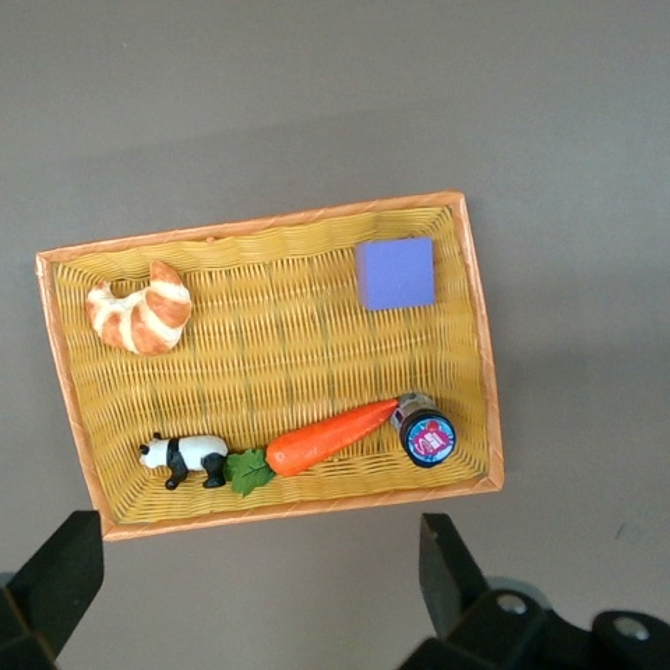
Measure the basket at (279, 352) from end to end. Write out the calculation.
Physical size ≈ 39.4 cm
Edges: (64, 400), (489, 337)
Size in pixels = √((489 - 64)² + (400 - 337)²) = 430 px
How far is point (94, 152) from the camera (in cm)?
53.7
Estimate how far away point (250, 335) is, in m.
0.55
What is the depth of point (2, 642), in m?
0.09
